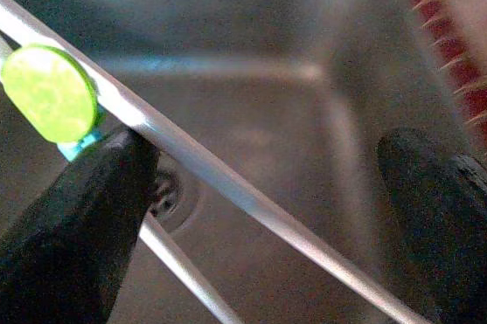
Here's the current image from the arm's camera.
how long the green disc at (51, 93) is? -> 0.027 m.
